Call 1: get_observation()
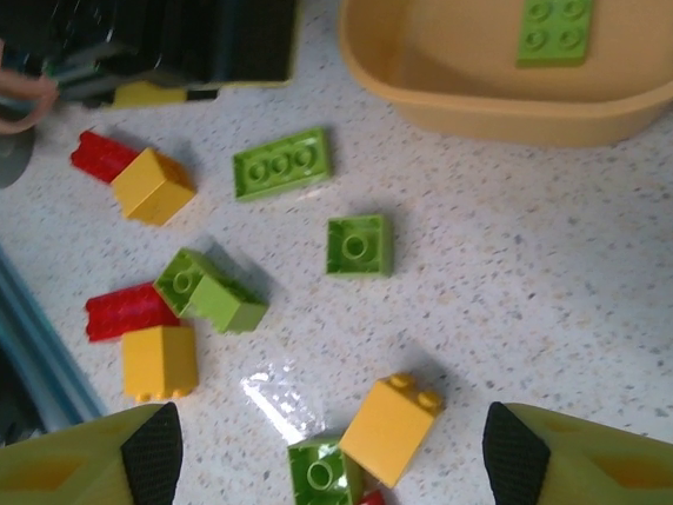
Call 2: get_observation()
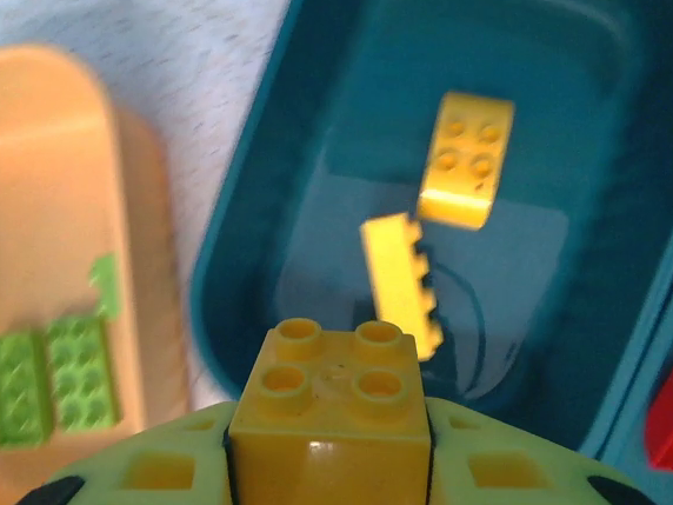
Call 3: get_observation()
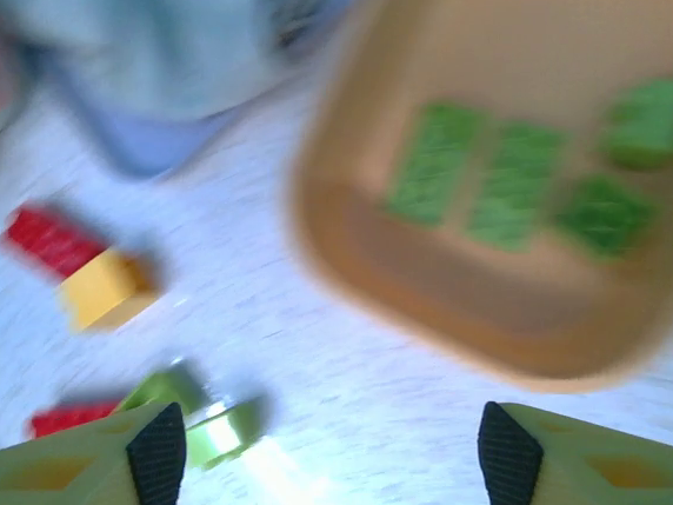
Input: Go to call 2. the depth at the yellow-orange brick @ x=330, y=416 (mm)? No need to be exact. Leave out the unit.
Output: 71
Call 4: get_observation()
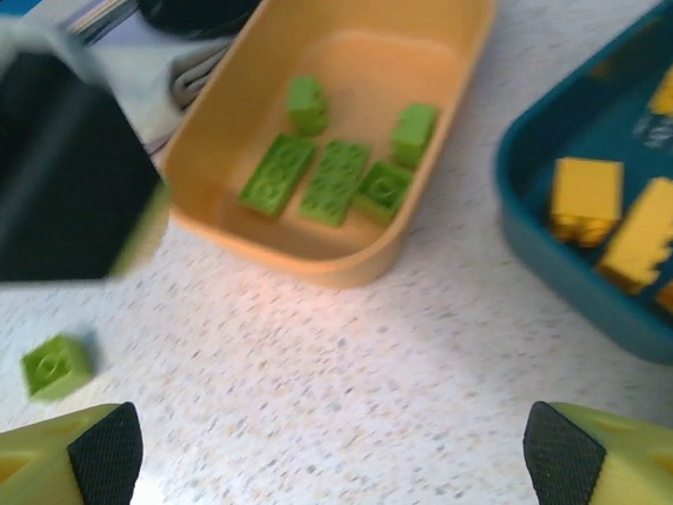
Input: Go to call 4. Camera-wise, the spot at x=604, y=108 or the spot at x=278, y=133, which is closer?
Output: spot at x=604, y=108
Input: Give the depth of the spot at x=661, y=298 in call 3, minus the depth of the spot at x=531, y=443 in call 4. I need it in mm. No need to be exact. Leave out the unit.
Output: 81
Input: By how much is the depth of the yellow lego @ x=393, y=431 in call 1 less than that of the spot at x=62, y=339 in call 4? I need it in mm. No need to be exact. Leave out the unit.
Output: 86
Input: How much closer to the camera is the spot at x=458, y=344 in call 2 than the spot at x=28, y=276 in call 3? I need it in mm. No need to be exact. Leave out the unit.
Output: 77
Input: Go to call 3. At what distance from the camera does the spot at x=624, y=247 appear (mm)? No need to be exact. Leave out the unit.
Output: 208
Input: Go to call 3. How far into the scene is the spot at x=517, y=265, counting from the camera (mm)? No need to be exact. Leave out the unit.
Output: 236
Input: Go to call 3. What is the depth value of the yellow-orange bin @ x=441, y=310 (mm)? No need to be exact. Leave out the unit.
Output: 241
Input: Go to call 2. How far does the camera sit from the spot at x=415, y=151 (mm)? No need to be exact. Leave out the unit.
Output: 235
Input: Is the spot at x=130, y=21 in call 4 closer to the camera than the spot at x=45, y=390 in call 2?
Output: No
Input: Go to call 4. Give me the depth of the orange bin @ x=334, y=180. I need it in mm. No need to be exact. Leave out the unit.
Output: 322
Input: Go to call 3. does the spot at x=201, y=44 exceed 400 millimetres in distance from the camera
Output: No
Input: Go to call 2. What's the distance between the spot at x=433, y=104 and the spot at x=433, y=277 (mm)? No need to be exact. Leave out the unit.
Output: 87
